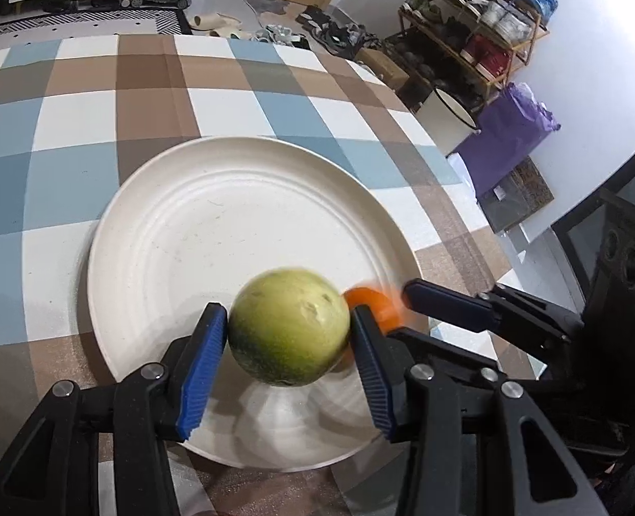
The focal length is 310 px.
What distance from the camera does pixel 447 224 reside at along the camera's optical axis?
1.012 feet

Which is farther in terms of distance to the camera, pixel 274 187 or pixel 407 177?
pixel 407 177

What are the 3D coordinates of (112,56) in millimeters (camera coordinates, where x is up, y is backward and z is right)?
(188, -203, -191)

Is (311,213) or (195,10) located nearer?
(311,213)

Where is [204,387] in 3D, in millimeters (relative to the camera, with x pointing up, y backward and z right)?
(-39, -84, -33)

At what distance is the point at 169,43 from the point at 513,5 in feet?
4.744

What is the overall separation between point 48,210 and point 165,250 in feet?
0.261

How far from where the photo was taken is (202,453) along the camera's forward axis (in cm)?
10.1

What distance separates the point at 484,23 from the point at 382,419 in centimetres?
151.1

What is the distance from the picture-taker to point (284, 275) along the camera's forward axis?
0.110 metres

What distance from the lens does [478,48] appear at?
103.1cm

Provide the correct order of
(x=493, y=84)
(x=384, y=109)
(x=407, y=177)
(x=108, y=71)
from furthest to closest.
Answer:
1. (x=493, y=84)
2. (x=384, y=109)
3. (x=407, y=177)
4. (x=108, y=71)

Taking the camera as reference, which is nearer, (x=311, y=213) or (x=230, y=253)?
(x=230, y=253)

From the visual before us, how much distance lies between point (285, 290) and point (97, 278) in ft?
0.278

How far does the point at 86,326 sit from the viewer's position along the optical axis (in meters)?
0.121

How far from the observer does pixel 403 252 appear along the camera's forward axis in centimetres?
21.6

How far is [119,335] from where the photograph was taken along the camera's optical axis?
11.4 cm

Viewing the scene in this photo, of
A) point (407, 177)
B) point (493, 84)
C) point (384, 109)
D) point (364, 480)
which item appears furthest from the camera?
point (493, 84)

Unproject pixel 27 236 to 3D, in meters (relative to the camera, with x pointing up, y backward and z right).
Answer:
(0.007, -0.118, -0.159)

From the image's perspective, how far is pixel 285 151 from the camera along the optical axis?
0.205 metres

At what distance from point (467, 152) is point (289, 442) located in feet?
4.543

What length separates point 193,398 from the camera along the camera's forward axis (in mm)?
74

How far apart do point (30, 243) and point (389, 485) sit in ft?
0.832
